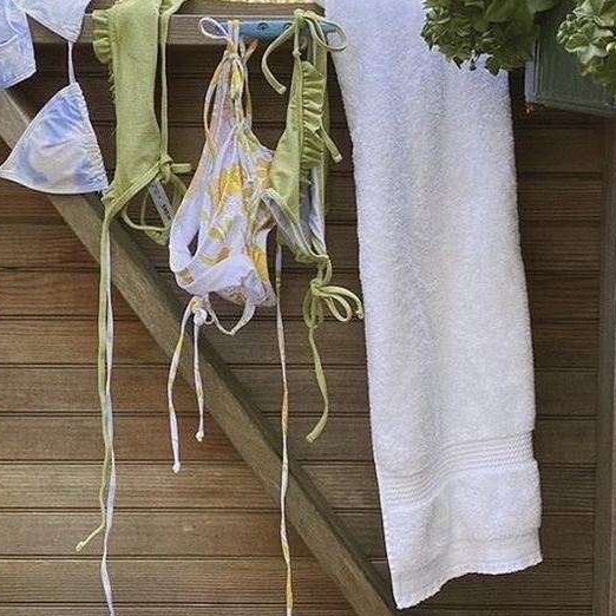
* **the long hanging string at (107, 421) camera distance:** 1.83 meters
